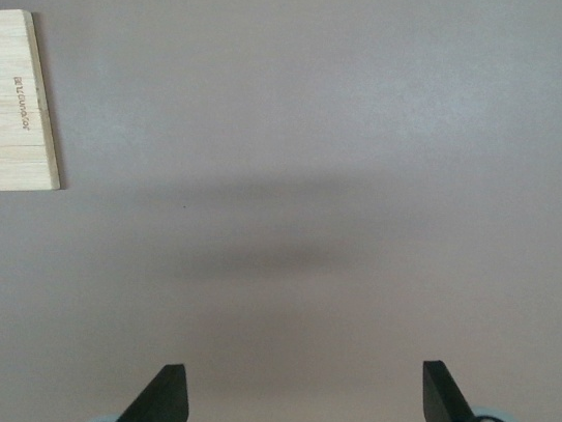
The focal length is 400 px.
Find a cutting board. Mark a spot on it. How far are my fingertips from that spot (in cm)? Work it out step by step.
Where the fingertips would meet: pixel (307, 367), depth ≈ 16.4 cm
Cutting board: pixel (26, 101), depth ≈ 54.4 cm
Forward = object depth - fingertip depth = 54.4 - 16.4 = 38.0 cm
Right of the fingertips ≈ -41.1 cm
Down from the fingertips ≈ -22.5 cm
Distance = √(forward² + right² + down²) = √(38.0² + (-41.1)² + (-22.5)²) = 60.3 cm
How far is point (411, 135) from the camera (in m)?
0.53
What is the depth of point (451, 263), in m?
0.56
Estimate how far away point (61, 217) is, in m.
0.60
